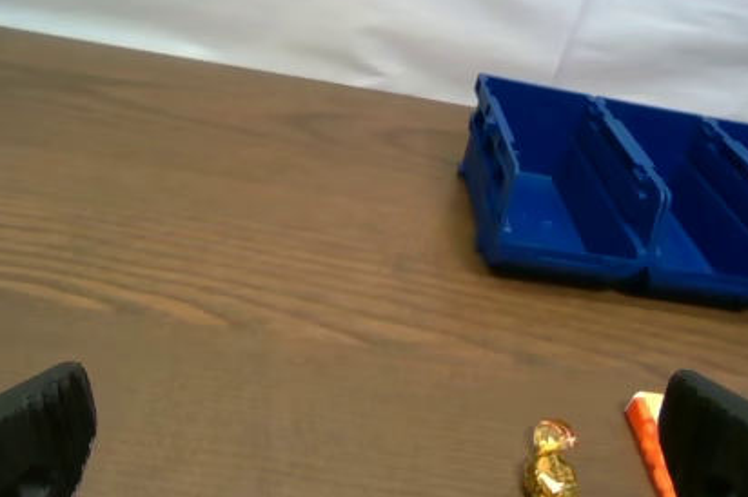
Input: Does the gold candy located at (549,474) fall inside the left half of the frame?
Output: no
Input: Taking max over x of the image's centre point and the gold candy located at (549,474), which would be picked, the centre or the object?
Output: the object
